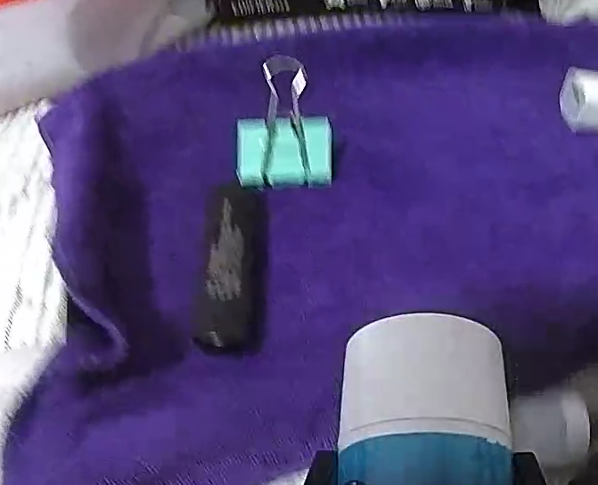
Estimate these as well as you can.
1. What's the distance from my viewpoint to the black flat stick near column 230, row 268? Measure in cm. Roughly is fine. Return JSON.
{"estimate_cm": 20}
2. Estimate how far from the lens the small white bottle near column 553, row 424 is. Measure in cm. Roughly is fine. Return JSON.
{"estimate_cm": 14}
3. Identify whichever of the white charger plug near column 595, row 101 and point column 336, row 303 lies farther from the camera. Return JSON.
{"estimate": "white charger plug near column 595, row 101"}
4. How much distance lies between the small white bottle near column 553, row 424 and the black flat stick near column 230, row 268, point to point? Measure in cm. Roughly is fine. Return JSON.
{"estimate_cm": 12}
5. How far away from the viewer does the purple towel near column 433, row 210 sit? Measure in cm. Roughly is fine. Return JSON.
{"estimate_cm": 23}
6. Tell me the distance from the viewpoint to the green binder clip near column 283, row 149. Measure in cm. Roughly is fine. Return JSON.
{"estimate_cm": 24}
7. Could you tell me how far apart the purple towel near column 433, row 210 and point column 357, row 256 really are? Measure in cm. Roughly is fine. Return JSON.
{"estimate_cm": 4}
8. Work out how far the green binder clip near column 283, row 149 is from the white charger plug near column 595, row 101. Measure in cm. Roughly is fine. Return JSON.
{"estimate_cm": 17}
